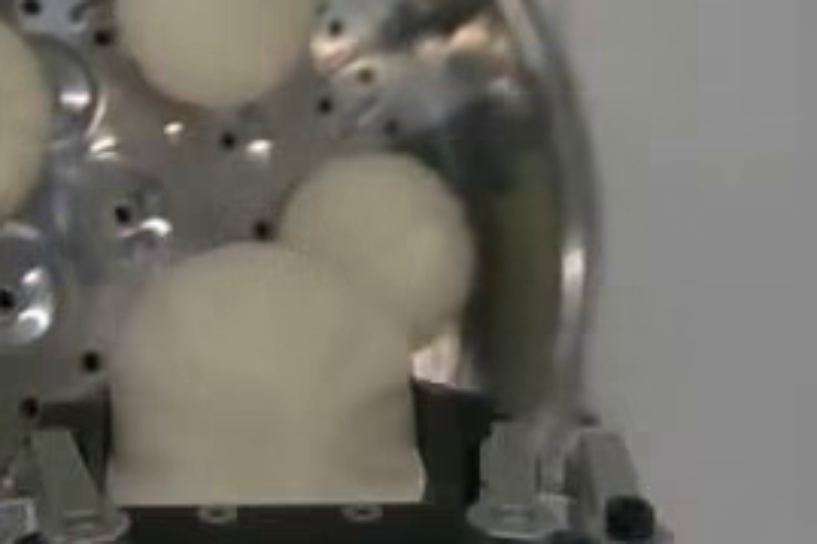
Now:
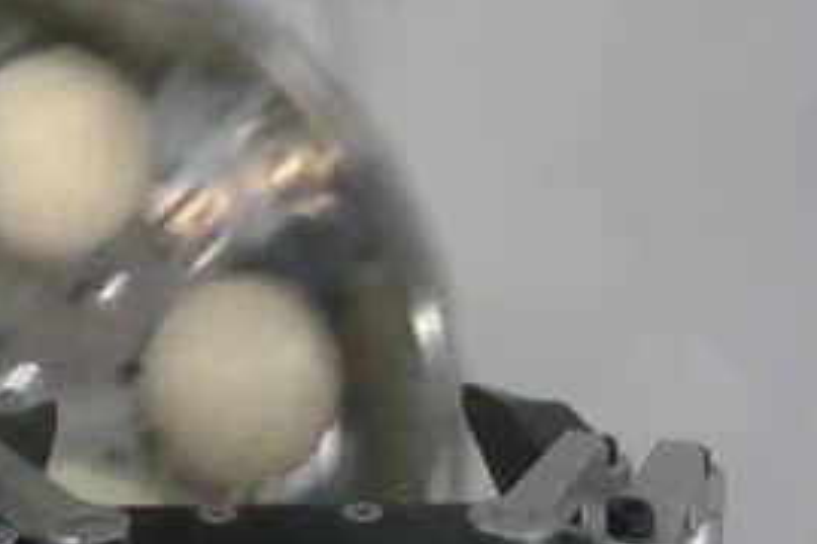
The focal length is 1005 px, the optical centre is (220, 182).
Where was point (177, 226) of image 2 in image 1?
[336, 89]
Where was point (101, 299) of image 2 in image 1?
[251, 151]
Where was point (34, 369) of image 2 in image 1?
[169, 226]
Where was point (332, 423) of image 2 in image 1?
[457, 315]
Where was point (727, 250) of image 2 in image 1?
out of view
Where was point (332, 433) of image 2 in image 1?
[455, 323]
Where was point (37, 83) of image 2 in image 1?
out of view
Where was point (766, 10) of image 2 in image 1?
out of view
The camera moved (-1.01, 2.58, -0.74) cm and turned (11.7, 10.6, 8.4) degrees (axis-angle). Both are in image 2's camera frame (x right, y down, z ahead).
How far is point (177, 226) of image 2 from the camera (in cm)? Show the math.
Match in image 1: (336, 89)
Lens distortion: small
Without the rotation = (336, 89) rotated by (-11.7, -10.6, -8.4) degrees = (150, 293)
Parallax in y = 293 - 226 = 67 px
Pixels from centre = 293 - 182 = 111 px
Depth = (focal length * move down - pixels from centre * move ahead) / parallax = (1005 * 2.58 - 111 * (-0.74)) / 67 = (2592.9 - (-82.14)) / 67 = 2675.04 / 67 = 39.9 cm
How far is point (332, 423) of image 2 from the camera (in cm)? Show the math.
Match in image 1: (457, 315)
Lens distortion: small
Without the rotation = (457, 315) rotated by (-11.7, -10.6, -8.4) degrees = (305, 502)
Parallax in y = 502 - 423 = 79 px
Pixels from centre = 502 - 182 = 320 px
Depth = (focal length * move down - pixels from centre * move ahead) / parallax = (1005 * 2.58 - 320 * (-0.74)) / 79 = (2592.9 - (-236.8)) / 79 = 2829.7 / 79 = 35.8 cm
